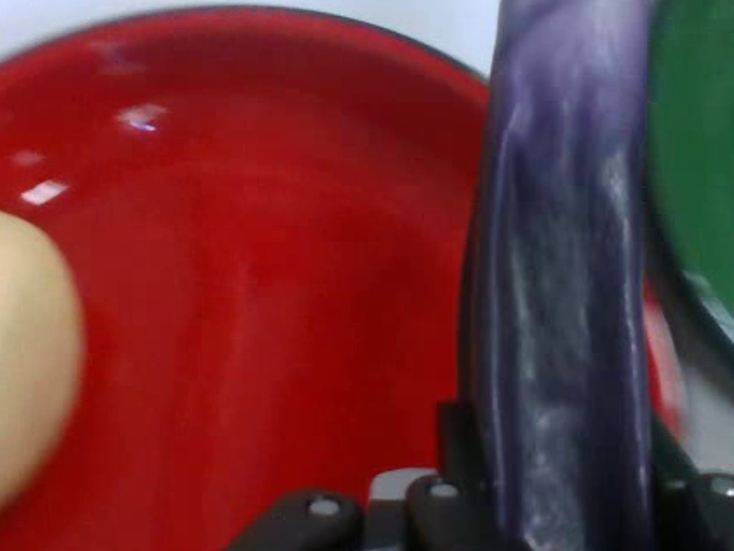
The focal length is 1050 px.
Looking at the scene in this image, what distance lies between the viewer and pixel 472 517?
0.126m

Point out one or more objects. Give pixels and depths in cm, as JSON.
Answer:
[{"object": "eggplant", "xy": [562, 289], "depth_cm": 16.3}, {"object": "red plate", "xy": [247, 320], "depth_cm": 30.1}]

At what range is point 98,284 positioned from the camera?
308 mm

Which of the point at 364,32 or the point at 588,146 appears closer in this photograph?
the point at 588,146

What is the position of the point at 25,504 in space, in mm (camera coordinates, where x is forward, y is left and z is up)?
(291, 93, -63)

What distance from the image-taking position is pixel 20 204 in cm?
31.4

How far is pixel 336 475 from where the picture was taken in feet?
0.938

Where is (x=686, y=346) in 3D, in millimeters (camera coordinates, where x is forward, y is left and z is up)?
(291, -88, -20)

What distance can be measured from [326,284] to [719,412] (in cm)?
11.4

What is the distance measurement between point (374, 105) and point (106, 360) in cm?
10.6

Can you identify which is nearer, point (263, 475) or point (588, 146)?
point (588, 146)

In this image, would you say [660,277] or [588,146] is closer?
[588,146]

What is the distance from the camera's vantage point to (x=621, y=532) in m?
0.149

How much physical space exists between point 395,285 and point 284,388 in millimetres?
43

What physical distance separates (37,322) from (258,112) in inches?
3.79

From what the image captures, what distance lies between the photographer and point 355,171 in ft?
1.017

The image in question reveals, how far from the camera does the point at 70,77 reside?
304 millimetres

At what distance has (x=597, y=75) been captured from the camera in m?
0.171
